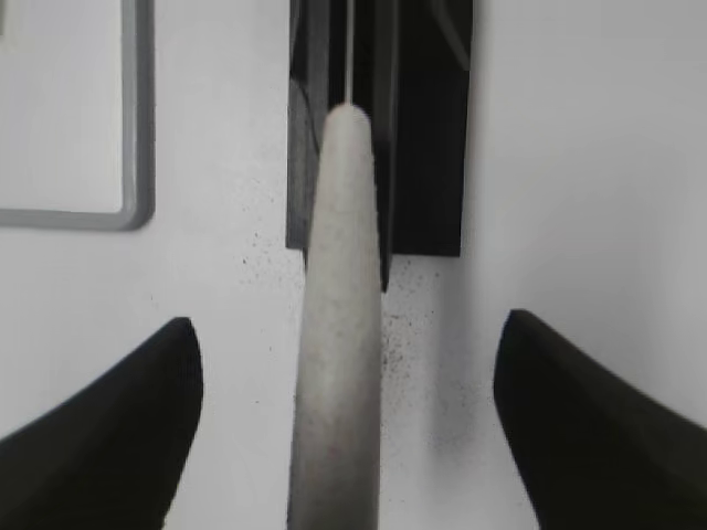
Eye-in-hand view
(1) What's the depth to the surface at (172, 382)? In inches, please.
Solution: ~4.0 inches
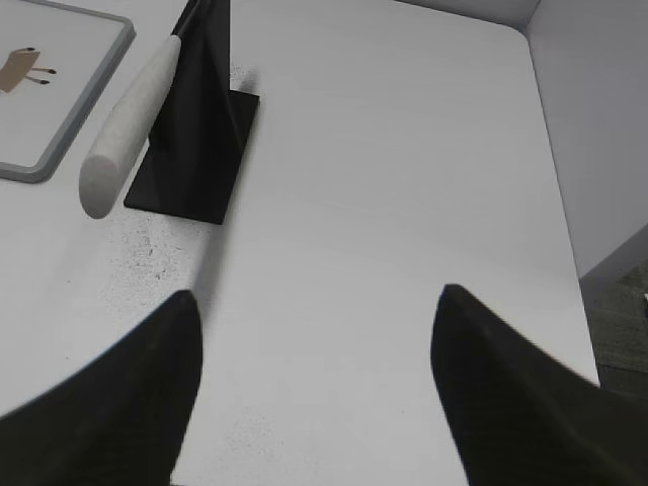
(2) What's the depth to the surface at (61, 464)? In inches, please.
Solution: ~2.3 inches
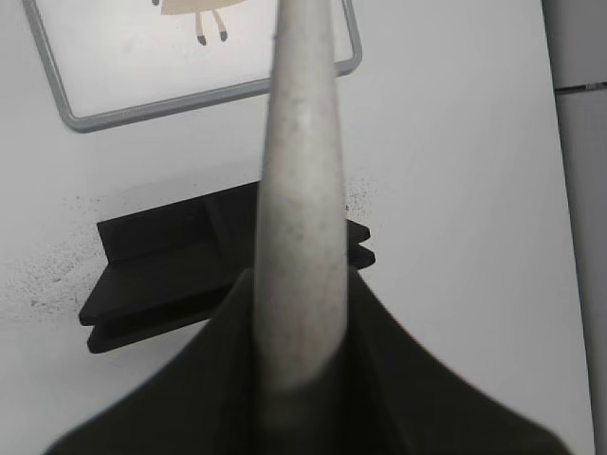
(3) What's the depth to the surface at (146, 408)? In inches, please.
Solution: ~2.5 inches
